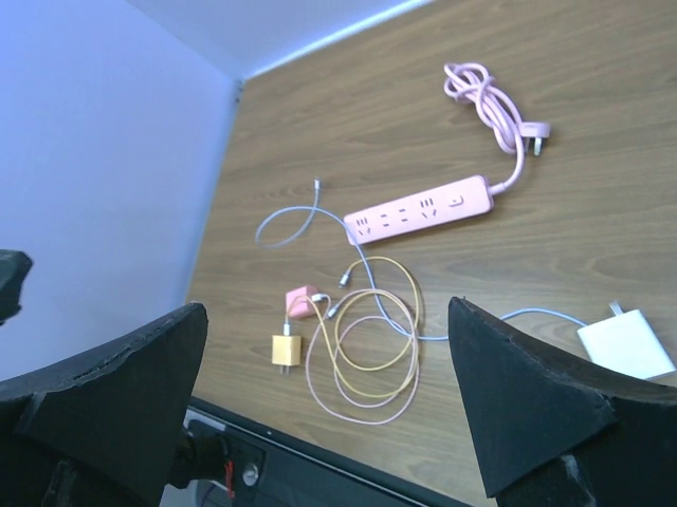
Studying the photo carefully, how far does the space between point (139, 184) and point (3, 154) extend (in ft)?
0.730

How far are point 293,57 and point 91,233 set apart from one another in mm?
539

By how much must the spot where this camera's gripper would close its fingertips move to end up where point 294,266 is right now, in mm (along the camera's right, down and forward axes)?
(-70, -3, 538)

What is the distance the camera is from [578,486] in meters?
0.070

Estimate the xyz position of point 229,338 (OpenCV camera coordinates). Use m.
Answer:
(-0.197, 0.145, 0.739)

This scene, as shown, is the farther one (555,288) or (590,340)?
(555,288)

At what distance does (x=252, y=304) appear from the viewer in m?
0.726

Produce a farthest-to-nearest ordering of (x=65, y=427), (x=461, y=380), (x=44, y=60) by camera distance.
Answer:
(x=44, y=60), (x=461, y=380), (x=65, y=427)

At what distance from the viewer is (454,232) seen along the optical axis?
1.714 ft

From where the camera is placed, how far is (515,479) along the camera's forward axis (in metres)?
0.091

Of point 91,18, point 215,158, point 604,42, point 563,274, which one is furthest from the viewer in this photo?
point 215,158

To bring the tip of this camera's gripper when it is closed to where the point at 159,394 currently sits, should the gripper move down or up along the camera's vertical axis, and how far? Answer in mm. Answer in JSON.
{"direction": "down", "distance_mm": 17}

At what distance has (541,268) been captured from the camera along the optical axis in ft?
1.462

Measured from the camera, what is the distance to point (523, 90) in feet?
1.709

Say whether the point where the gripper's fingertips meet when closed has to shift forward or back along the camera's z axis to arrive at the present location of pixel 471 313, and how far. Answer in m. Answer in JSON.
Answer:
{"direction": "back", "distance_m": 0.026}

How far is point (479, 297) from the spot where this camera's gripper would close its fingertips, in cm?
36.9

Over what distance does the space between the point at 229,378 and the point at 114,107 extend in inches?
22.55

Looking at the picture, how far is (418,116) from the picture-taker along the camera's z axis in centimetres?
61.4

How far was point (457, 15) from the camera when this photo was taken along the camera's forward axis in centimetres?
62.5

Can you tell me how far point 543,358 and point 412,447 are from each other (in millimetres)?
437

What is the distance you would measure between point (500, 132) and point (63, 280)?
0.760 m

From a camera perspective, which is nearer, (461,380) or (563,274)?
(461,380)

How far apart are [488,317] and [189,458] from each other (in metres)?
0.588

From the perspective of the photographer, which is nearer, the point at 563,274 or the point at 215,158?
the point at 563,274

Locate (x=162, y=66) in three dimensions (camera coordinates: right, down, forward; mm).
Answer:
(-381, -408, 886)

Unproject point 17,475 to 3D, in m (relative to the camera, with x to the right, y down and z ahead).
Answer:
(-0.050, 0.034, 0.063)

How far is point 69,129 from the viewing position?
0.755 m
